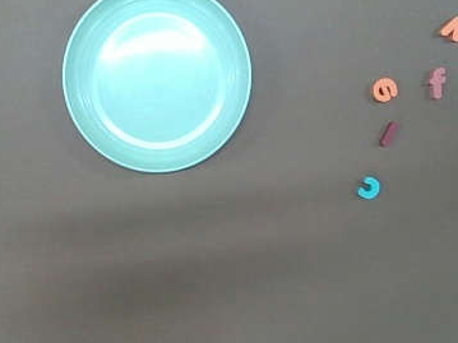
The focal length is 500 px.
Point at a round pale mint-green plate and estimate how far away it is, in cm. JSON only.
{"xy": [156, 59], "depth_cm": 53.0}
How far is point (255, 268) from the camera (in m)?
0.58
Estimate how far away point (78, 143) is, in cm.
55.3
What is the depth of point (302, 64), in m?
0.54
